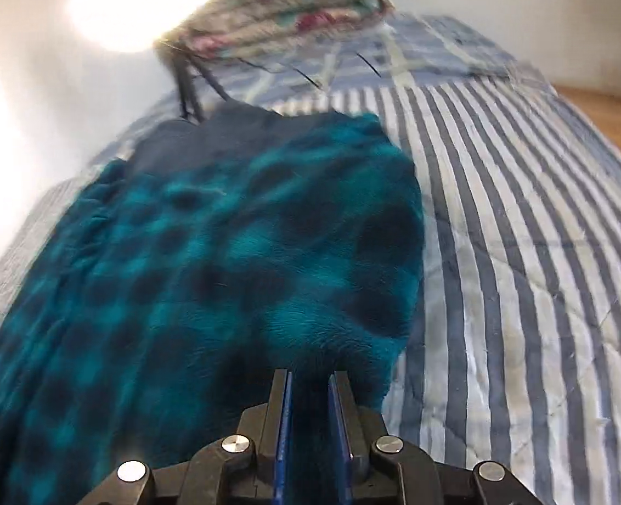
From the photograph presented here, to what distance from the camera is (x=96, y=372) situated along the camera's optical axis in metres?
0.19

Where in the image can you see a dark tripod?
(187, 84)

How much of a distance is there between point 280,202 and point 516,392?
0.18 meters

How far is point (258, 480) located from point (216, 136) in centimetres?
39.9

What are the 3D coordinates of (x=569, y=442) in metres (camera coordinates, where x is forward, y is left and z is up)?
(0.101, -0.122, -0.083)

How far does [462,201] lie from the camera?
23.1 cm

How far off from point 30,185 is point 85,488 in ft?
2.27

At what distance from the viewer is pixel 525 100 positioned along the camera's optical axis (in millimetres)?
341

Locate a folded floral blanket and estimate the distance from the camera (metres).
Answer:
[301, 13], 0.831 metres

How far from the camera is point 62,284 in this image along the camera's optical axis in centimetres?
26.5

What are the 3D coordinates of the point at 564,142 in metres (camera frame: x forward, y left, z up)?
(0.261, -0.262, 0.122)

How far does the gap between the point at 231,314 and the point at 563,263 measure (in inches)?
8.19

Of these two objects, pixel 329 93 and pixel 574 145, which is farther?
pixel 329 93

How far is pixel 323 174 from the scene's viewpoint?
0.774 ft

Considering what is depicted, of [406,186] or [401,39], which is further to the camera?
[401,39]

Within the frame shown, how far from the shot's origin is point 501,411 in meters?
0.12

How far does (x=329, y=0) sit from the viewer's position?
79.1 centimetres

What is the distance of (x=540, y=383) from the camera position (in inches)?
4.98

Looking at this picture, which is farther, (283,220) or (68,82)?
(68,82)
